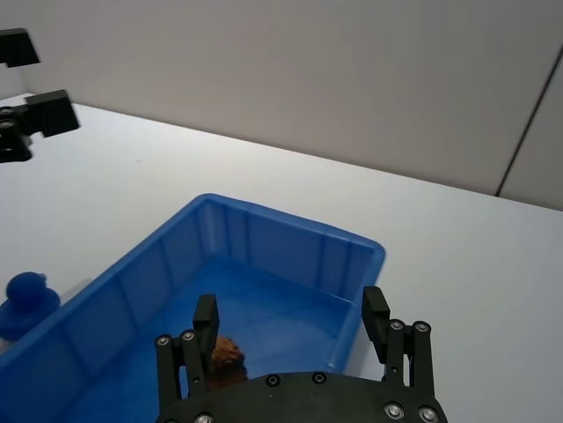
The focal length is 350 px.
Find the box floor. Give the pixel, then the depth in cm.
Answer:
[264,299], 31.9 cm

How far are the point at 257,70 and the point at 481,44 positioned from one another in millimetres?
299

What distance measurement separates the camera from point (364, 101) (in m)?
0.486

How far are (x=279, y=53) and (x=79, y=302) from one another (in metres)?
0.418

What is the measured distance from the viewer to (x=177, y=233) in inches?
11.88

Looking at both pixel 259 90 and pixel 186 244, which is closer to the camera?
pixel 186 244

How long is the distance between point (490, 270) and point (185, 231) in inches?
12.24

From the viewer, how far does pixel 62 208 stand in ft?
1.431

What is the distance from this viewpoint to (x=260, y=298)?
0.320 m

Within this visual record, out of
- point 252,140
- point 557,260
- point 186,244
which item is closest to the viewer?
point 186,244

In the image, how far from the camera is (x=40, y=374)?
21.2cm

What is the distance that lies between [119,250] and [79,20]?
0.486 meters

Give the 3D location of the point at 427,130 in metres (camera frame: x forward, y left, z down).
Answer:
(0.471, -0.201, -0.111)

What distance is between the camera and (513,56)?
0.388 metres

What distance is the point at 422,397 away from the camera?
0.104 meters

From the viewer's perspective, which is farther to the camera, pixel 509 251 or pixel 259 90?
pixel 259 90

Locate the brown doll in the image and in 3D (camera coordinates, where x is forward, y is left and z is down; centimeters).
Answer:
(224,355), at (19.8, 3.2, 8.2)

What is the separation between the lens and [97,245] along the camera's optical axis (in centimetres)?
38.4

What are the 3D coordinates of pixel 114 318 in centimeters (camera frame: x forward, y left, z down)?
(25.8, 12.3, 8.0)
